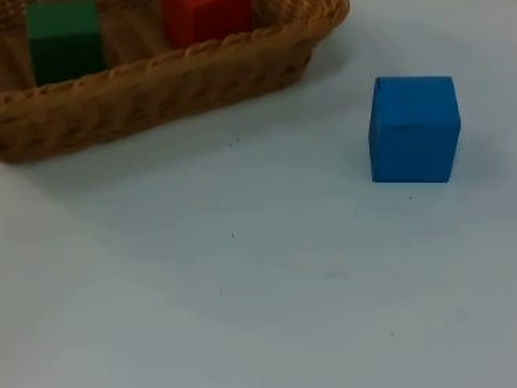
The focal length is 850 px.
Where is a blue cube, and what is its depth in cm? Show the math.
Location: (415, 118)
Endpoints: (415, 78), (415, 182)
Apparent size = 182 - 78 = 104 px
True size ≈ 6.6 cm
Depth = focal length × true size / apparent size = 850 × 6.6 / 104 = 53.9 cm
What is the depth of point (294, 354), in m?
0.48
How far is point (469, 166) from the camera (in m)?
0.57
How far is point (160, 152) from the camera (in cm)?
59.2
